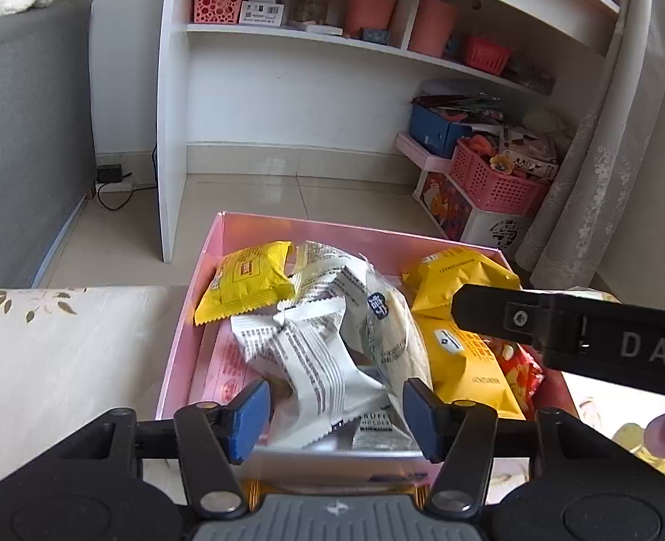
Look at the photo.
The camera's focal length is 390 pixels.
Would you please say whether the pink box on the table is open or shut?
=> The pink box is open at the top.
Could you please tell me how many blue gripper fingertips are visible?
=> Two blue fingertips.
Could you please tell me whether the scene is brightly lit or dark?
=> The scene is well lit, with soft, even light.
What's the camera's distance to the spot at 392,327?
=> Around 231 mm.
